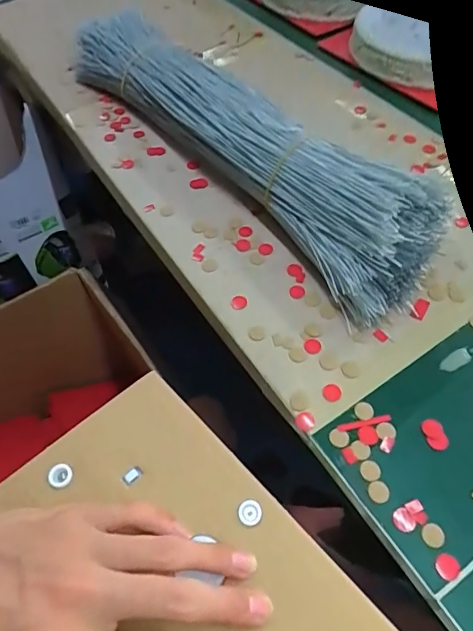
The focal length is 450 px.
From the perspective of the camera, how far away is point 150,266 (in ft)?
4.36

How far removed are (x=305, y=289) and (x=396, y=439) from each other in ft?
0.47

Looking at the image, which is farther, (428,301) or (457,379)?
(428,301)

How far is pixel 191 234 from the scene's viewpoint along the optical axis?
0.43 metres

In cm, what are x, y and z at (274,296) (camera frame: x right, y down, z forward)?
(3.3, -1.7, 38.8)

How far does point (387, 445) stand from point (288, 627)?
140mm

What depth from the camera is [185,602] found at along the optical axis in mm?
194

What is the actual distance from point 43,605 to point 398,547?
21.0 cm

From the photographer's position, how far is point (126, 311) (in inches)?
57.52

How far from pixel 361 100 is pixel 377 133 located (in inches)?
2.58

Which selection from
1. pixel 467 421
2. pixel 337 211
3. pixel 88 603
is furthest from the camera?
pixel 337 211

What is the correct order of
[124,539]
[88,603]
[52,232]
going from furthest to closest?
[52,232] > [124,539] > [88,603]

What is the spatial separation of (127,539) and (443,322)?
0.29m

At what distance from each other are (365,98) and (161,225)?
1.006 feet

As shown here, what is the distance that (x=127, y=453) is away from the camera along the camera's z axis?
0.873 ft

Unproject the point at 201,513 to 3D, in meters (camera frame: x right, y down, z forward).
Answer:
(-0.019, 0.109, 0.247)

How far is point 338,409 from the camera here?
0.33 m

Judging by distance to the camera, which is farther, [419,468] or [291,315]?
[291,315]

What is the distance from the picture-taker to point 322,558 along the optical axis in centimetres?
23.8

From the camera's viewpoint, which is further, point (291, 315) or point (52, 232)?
point (52, 232)

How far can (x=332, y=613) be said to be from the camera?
0.733ft

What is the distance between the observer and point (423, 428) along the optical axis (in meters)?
0.32

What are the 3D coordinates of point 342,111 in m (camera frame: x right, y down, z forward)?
(0.126, -0.242, 0.527)
